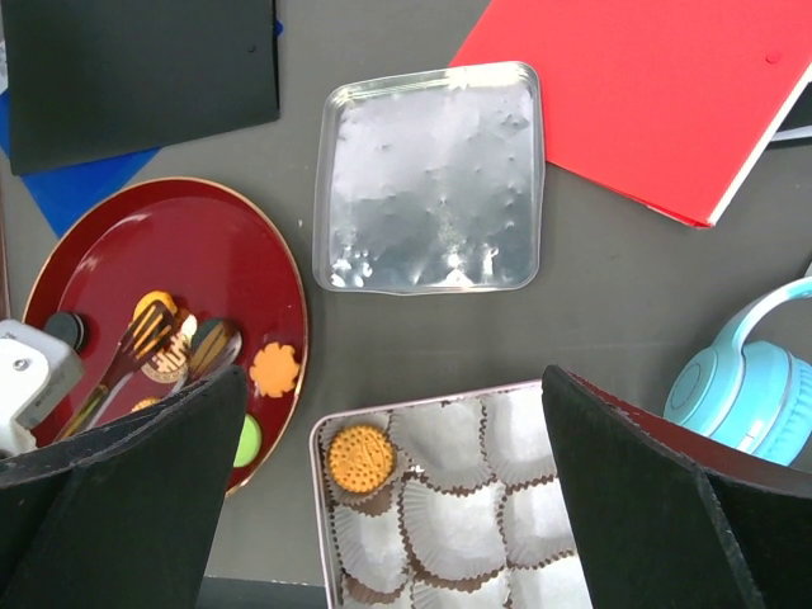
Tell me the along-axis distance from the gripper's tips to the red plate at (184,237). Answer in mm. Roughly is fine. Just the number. 271
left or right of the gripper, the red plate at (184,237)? left
